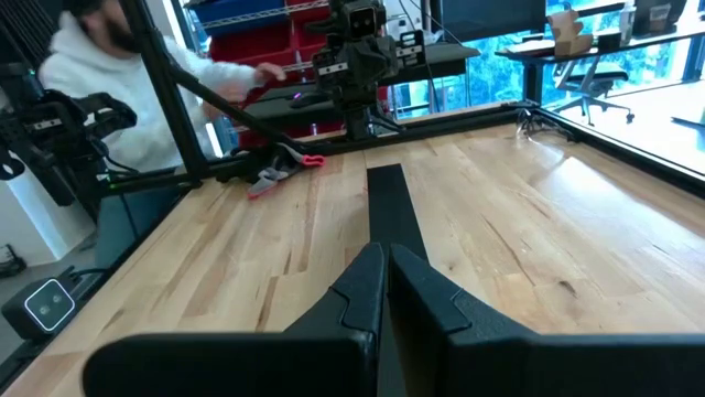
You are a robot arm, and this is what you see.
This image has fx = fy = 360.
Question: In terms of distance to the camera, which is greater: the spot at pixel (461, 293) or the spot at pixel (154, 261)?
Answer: The spot at pixel (154, 261) is more distant.

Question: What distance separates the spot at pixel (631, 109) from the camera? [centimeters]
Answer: That's 318.7 centimeters.

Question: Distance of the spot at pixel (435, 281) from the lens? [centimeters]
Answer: I'd estimate 7.8 centimeters.

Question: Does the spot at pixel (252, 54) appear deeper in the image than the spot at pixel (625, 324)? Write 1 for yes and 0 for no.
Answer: 1

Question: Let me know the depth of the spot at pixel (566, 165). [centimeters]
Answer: Close to 52.5 centimeters.

